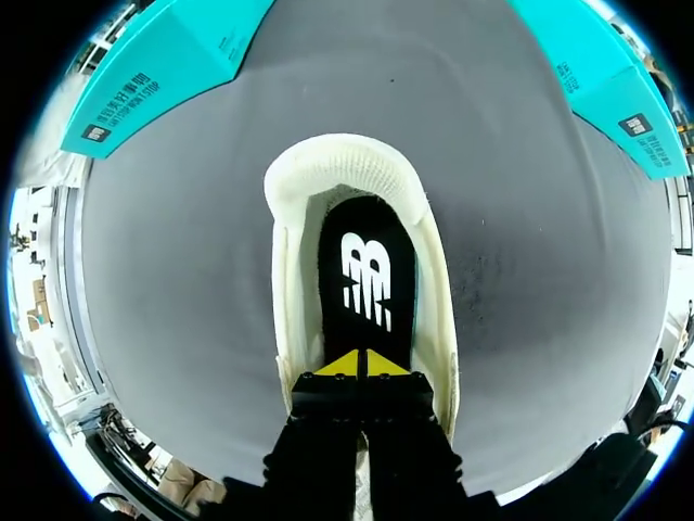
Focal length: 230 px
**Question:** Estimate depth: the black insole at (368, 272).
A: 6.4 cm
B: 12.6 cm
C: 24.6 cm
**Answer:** B

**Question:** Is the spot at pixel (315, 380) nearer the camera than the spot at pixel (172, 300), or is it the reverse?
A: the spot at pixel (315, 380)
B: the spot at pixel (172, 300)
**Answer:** A

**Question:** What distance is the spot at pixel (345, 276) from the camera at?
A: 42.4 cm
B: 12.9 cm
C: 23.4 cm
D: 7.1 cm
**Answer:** B

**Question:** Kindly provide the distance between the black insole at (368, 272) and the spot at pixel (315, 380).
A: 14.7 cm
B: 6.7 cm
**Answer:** B

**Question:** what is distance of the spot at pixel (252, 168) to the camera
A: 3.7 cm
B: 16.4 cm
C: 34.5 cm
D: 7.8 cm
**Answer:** B

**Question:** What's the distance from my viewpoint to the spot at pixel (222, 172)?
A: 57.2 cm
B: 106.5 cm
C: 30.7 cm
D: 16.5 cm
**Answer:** D

